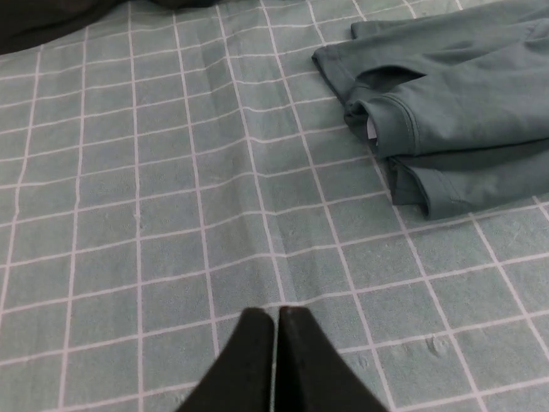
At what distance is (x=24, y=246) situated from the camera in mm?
420

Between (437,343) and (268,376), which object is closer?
(268,376)

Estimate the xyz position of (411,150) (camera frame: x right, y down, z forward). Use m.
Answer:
(0.096, -0.039, 0.400)

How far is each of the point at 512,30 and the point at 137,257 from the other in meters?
0.37

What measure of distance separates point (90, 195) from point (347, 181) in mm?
203

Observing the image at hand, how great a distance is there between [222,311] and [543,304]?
0.20m

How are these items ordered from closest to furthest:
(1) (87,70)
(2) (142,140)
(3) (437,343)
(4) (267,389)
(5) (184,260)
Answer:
(4) (267,389) < (3) (437,343) < (5) (184,260) < (2) (142,140) < (1) (87,70)

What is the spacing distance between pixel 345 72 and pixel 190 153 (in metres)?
0.16

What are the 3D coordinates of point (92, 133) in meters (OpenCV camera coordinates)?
(-0.161, -0.064, 0.499)

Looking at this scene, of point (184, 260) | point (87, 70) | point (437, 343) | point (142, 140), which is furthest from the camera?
point (87, 70)

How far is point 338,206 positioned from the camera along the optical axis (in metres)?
0.42

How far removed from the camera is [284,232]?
1.333ft

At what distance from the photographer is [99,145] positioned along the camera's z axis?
487 mm

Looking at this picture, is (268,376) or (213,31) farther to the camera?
(213,31)

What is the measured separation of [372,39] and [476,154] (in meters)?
0.18

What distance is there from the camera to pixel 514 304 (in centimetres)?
35.3

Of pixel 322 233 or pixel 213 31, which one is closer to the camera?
pixel 322 233

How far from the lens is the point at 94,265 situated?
402 millimetres

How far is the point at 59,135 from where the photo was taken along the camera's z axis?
50.1 cm

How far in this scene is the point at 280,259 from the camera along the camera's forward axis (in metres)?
0.39

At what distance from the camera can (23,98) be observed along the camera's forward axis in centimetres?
54.2

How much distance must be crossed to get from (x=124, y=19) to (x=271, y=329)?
1.922ft

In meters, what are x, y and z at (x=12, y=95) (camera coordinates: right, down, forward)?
(-0.253, -0.107, 0.547)
